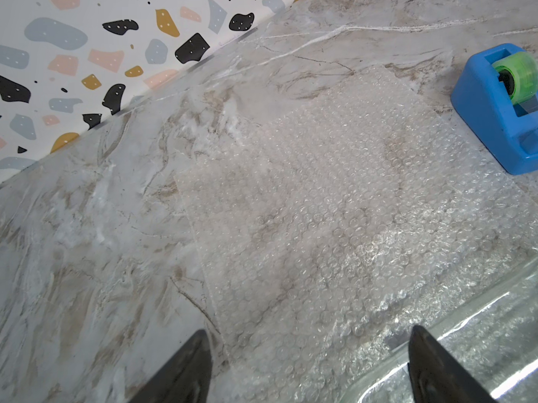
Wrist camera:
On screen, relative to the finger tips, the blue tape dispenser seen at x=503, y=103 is higher.
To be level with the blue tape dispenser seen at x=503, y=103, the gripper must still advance 0.19 metres.
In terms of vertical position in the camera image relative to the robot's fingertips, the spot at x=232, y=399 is further down.
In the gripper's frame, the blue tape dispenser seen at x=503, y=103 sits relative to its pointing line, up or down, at 0.05 metres up.
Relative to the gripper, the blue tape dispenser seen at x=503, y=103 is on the right.
